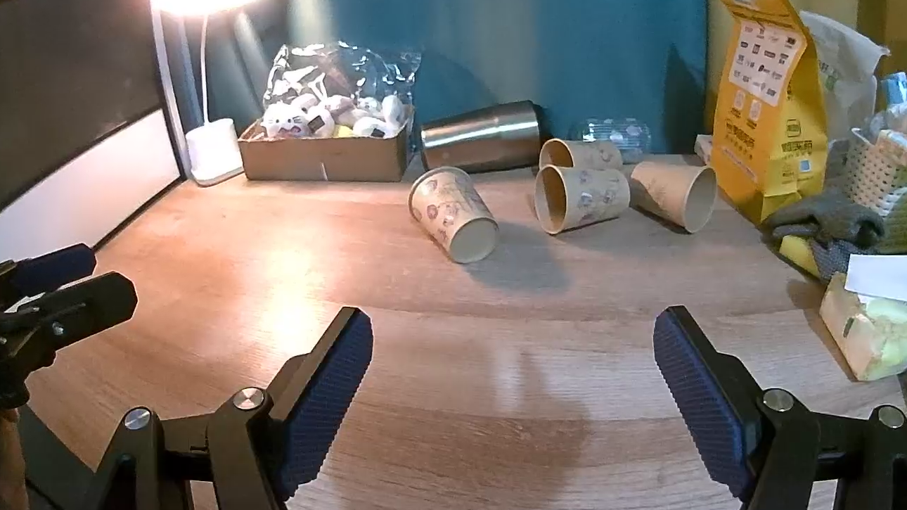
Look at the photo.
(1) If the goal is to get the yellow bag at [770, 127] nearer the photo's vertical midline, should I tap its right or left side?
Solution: Right
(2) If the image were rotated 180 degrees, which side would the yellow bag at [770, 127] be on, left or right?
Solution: Left
